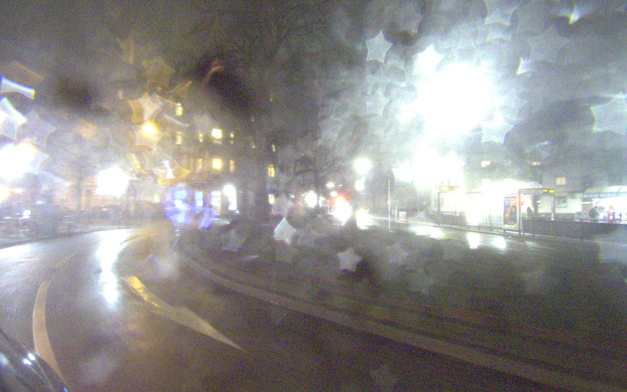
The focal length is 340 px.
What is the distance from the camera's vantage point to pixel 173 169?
43442 mm

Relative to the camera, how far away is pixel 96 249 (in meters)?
11.4

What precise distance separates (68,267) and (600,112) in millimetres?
64029

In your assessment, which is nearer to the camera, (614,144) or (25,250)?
(25,250)

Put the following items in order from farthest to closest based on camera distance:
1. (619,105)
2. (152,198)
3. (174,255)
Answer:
(619,105) > (152,198) > (174,255)

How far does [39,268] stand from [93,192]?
46.4 m

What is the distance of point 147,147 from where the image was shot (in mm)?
44568

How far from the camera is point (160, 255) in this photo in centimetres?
1059

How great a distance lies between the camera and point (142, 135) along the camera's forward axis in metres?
45.0

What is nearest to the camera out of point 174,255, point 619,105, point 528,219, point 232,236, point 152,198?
point 232,236

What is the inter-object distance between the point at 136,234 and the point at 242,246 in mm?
11041

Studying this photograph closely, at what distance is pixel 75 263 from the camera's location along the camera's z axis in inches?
345

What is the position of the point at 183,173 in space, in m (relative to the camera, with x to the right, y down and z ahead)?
(-16.62, -2.72, 42.72)

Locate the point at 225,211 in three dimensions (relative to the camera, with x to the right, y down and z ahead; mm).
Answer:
(-10984, 1944, 41824)

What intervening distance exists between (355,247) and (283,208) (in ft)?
69.1

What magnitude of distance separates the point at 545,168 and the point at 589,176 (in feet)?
21.1

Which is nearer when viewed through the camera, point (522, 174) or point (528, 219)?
point (528, 219)

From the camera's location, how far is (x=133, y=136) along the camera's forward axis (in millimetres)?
45588

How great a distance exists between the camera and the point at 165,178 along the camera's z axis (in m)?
43.6

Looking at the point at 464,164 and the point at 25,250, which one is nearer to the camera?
the point at 25,250

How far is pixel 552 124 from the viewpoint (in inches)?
2052

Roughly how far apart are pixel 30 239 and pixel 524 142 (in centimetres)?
6002

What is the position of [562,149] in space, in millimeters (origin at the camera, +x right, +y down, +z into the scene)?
(36540, -6625, 50638)
